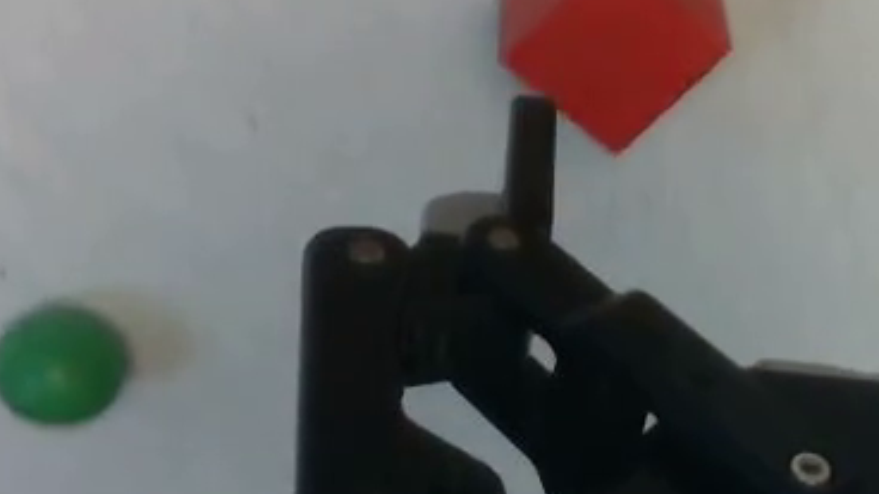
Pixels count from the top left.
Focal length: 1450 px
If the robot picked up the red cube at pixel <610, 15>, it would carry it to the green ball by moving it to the left in the frame.
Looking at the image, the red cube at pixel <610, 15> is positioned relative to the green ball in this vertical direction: up.
